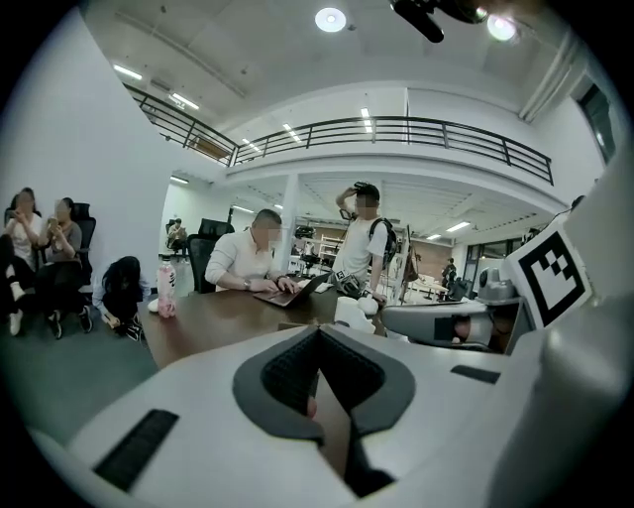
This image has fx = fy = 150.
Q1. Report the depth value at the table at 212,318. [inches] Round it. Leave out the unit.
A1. 18

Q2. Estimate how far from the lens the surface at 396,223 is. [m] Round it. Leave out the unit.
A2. 2.10

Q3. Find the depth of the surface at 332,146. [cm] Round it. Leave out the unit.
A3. 227

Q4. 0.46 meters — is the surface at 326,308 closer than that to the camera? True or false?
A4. false

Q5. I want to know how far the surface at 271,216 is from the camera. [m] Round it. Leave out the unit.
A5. 0.91

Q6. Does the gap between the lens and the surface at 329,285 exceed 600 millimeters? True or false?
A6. true

